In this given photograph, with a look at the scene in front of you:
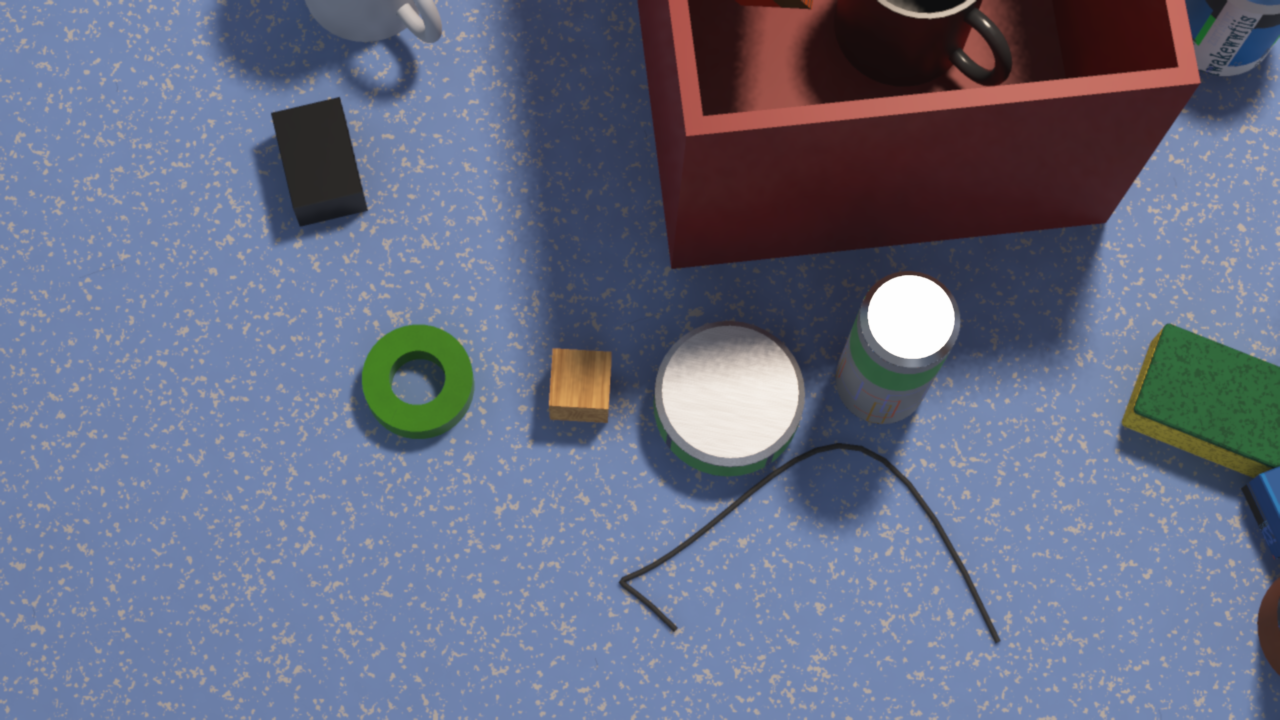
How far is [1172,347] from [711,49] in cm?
32.5

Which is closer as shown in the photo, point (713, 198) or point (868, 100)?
point (868, 100)

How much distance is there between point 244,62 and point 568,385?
288 mm

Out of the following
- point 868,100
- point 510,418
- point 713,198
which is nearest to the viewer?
point 868,100

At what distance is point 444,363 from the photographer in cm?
131.9

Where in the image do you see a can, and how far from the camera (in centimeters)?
(897, 346), 120.8 centimeters

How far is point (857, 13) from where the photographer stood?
4.358 feet

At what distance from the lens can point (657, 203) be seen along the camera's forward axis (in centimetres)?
136.8

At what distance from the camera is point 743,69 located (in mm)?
1388

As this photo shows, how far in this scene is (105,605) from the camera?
1.298 metres

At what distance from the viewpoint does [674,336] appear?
134.6cm

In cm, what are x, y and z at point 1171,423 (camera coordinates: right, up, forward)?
(29.9, -3.6, 130.0)

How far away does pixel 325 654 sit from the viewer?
129.4cm

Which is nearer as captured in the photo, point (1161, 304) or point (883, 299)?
point (883, 299)

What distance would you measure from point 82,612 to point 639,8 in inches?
18.93

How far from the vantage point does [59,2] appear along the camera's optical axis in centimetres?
139.3

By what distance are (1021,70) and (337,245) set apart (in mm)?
423

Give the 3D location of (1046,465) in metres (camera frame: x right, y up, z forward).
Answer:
(0.234, -0.061, 1.331)
